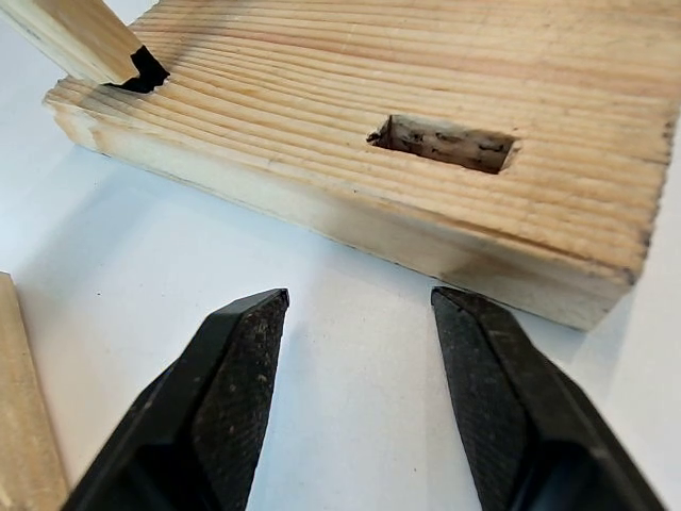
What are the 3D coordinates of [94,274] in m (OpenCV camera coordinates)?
(-0.110, -0.001, 0.140)

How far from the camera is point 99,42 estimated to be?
0.390 ft

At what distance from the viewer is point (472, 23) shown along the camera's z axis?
11.8 centimetres

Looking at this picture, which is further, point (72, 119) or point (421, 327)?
point (72, 119)

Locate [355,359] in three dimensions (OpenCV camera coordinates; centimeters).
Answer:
(0.2, 2.6, 10.0)

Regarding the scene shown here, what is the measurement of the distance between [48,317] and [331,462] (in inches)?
5.20

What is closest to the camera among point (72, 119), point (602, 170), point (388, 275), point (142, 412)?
point (142, 412)

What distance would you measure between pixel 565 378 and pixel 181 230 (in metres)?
0.147

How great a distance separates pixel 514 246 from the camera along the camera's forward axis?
0.076 metres

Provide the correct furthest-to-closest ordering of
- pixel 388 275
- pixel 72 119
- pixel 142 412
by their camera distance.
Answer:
pixel 72 119 > pixel 388 275 > pixel 142 412

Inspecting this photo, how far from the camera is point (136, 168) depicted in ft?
0.562

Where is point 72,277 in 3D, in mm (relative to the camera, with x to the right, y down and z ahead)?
(-121, 1, 141)

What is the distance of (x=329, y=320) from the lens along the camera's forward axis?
0.353ft

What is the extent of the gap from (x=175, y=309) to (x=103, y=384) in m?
0.033

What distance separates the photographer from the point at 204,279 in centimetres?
12.7

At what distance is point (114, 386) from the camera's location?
11.1cm

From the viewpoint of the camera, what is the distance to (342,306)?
110 millimetres

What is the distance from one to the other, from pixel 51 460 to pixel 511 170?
0.161 metres

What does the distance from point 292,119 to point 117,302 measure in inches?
3.92

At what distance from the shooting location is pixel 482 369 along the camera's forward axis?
0.066 meters

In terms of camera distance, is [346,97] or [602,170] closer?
[602,170]

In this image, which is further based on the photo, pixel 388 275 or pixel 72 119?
pixel 72 119

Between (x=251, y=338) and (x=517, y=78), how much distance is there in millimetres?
109
